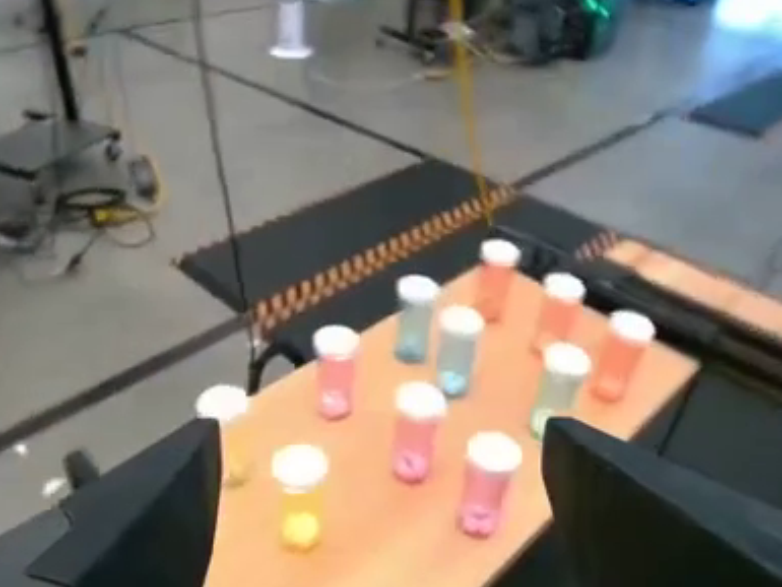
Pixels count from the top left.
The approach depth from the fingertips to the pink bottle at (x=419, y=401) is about 9.4 inches.
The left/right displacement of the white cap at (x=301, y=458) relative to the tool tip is 1.0 inches left.
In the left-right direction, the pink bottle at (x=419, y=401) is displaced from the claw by 1.5 inches right.
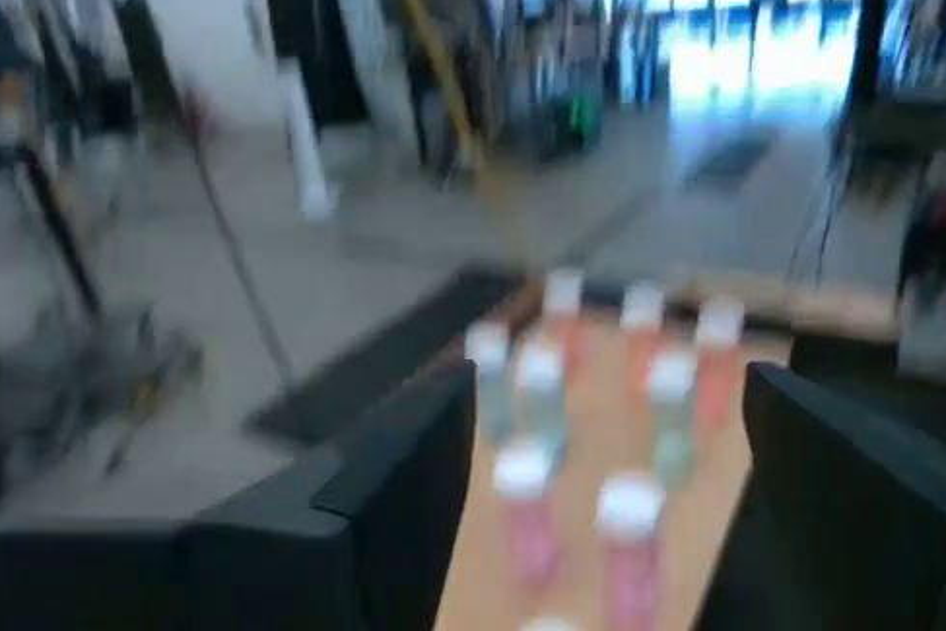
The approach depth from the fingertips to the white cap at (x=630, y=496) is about 4.7 inches.
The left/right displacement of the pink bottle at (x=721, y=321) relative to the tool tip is 3.8 inches right.
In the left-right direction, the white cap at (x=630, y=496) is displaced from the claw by 0.9 inches right.
